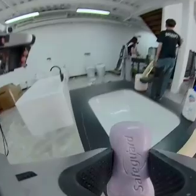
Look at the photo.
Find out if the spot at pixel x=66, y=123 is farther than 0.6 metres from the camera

Yep

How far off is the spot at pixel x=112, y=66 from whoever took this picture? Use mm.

Looks like 5085 millimetres.

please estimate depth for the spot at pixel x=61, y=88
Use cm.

Around 142.4 centimetres.

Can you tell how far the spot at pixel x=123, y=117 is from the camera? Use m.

Close to 0.359 metres.

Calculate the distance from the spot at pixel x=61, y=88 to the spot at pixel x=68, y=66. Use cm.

Around 356.8 centimetres, point to point.

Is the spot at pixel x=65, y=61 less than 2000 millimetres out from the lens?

Nope

